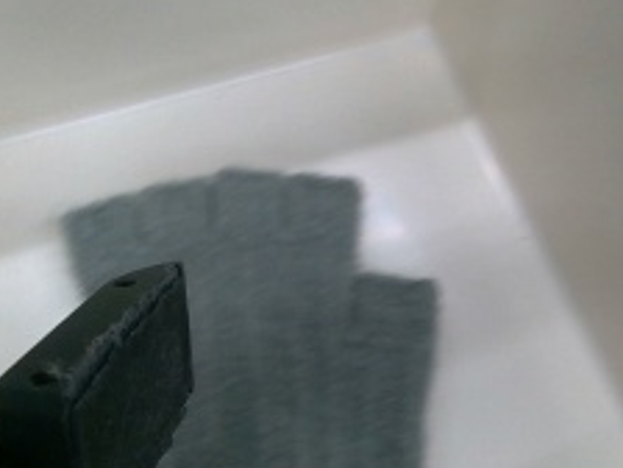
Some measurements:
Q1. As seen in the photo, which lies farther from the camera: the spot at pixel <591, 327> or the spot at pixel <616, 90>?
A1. spot at pixel <591, 327>

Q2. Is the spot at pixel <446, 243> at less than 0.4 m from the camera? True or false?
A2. true

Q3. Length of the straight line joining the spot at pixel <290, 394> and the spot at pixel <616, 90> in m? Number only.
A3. 0.149

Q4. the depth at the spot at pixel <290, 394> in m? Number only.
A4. 0.211

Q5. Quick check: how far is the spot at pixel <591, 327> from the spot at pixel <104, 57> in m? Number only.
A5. 0.207

